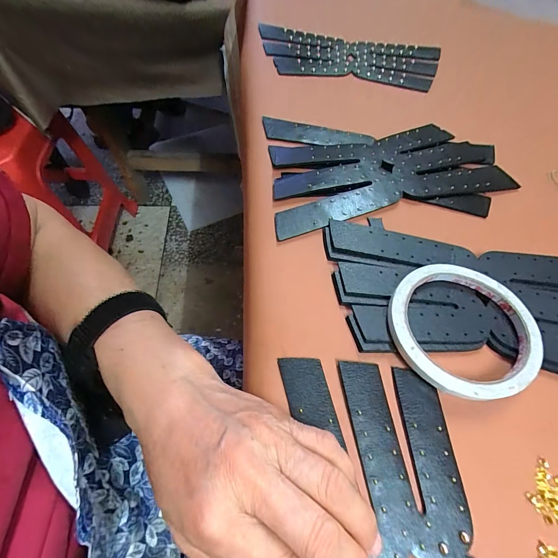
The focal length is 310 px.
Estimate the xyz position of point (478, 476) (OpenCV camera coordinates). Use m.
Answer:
(0.114, 0.113, 0.178)

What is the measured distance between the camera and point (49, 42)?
2.057 ft

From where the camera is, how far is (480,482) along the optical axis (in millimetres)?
177

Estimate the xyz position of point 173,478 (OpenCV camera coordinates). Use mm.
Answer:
(-49, 93, 146)

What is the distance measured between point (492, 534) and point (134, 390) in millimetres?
211

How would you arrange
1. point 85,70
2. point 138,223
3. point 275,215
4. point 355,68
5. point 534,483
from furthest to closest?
1. point 138,223
2. point 85,70
3. point 355,68
4. point 275,215
5. point 534,483

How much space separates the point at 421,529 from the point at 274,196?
0.244 m

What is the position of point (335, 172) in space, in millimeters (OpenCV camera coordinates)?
(51, -96, 283)

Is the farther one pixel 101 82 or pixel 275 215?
pixel 101 82

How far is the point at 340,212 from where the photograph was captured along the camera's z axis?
261 millimetres

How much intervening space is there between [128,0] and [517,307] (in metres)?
0.665

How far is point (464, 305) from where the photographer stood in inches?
8.86

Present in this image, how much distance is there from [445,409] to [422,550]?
73 mm

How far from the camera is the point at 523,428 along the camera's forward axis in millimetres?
192

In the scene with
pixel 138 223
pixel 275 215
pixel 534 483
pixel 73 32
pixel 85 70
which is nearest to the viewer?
pixel 534 483

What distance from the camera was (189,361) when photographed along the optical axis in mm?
196

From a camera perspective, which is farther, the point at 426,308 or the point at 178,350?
the point at 426,308

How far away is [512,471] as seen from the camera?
0.595ft

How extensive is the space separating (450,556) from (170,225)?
130.2 centimetres

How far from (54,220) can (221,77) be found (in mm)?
566

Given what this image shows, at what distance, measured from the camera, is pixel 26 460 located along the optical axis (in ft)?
0.525

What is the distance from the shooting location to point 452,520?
0.167 metres

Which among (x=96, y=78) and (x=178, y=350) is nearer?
(x=178, y=350)
